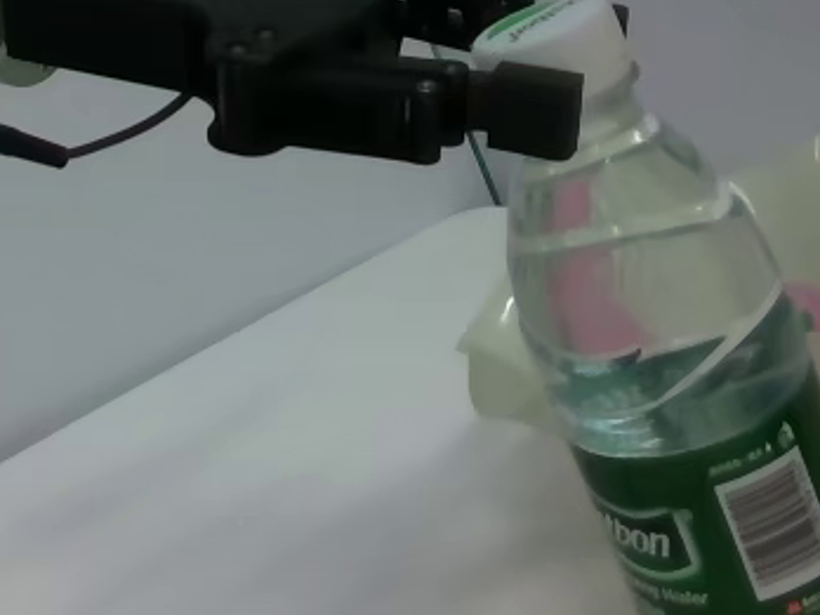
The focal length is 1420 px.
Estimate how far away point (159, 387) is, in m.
0.857
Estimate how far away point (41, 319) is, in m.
0.856
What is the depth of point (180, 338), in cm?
88.7
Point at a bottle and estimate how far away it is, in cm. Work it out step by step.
Location: (660, 321)
Edges: (557, 414), (803, 318)
Size in the image = √((803 - 557)² + (414 - 318)²) = 264 px
Physical size ≈ 6.1 cm
Distance = focal length × physical size / size in the image = 1420 × 6.1 / 264 = 32.8 cm
